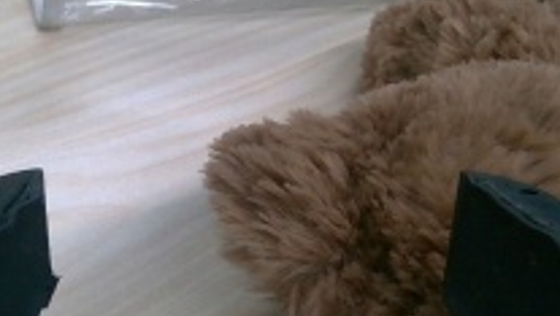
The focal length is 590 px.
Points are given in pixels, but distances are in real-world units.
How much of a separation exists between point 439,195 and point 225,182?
0.048 metres

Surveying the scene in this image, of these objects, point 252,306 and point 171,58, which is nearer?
point 252,306

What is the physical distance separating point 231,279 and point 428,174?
108 mm

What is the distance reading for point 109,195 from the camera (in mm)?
214

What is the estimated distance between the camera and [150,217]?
21.5cm

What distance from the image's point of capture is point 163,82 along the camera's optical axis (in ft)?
0.826

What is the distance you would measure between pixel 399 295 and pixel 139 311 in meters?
0.106

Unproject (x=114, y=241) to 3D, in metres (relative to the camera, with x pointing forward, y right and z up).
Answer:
(0.205, -0.060, -0.030)

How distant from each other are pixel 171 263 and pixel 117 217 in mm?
26

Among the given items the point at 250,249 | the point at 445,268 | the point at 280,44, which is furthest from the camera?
the point at 280,44

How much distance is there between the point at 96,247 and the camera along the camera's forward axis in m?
0.201

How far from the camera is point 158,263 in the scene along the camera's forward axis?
0.207 m

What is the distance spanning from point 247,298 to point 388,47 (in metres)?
0.117

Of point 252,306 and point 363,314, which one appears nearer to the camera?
point 363,314

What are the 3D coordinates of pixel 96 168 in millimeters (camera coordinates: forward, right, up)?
(218, -71, -4)

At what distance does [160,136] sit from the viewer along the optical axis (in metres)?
0.236

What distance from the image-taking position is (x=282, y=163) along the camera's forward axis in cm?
13.4

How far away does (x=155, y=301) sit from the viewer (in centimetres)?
19.9

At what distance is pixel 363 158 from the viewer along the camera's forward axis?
0.451 ft

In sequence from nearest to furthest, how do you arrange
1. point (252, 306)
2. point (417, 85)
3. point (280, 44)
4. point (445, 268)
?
point (445, 268), point (417, 85), point (252, 306), point (280, 44)

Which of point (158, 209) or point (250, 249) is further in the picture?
point (158, 209)

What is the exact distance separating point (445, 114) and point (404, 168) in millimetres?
17

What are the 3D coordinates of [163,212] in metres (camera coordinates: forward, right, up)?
(0.218, -0.044, -0.021)
